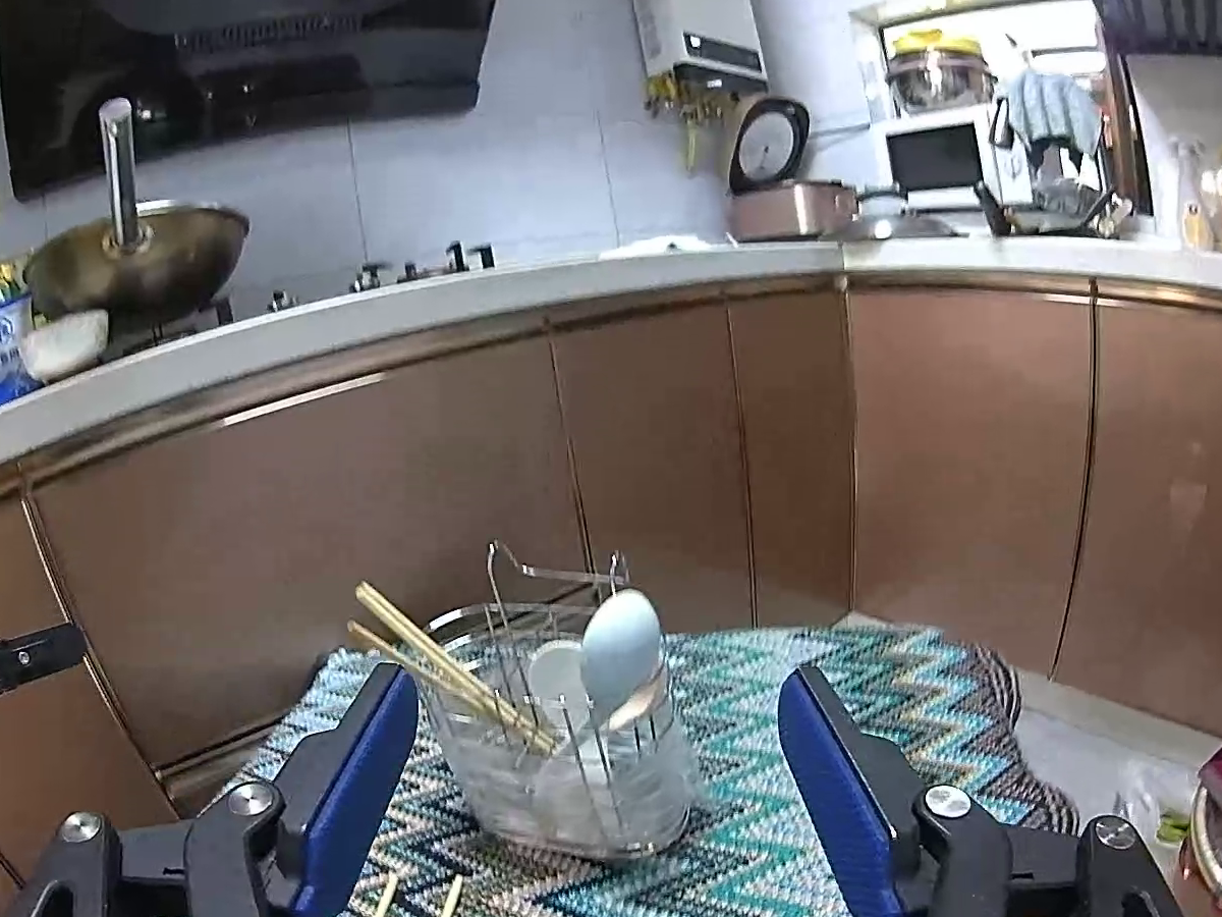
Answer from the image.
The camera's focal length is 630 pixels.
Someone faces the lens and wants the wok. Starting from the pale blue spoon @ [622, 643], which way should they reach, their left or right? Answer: right
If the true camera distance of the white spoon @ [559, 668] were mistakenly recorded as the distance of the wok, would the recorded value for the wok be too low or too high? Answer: too low
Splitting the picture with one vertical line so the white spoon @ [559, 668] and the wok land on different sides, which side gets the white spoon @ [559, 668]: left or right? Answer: right
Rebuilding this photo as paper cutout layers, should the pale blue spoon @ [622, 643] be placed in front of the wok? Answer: yes
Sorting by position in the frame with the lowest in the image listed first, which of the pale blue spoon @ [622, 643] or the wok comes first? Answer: the pale blue spoon
